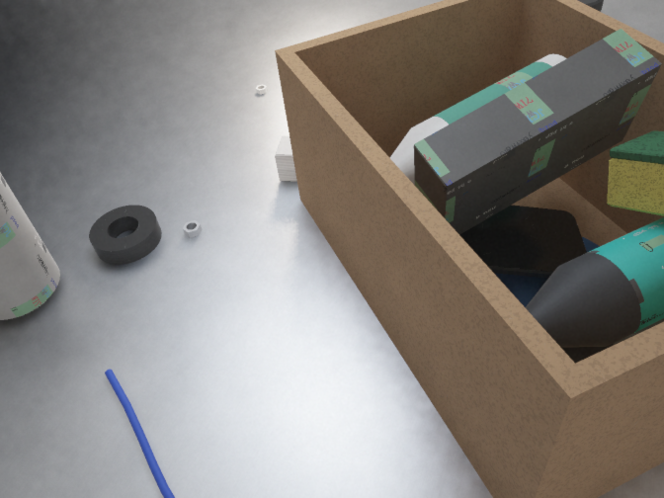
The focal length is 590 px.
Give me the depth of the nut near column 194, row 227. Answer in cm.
61.6 centimetres

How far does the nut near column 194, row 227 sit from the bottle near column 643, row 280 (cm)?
42.0 centimetres

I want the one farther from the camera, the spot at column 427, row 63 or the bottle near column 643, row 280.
The spot at column 427, row 63

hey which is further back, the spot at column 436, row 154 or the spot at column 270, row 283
The spot at column 270, row 283

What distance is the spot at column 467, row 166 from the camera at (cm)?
39.5 centimetres

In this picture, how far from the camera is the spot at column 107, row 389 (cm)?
48.6 centimetres

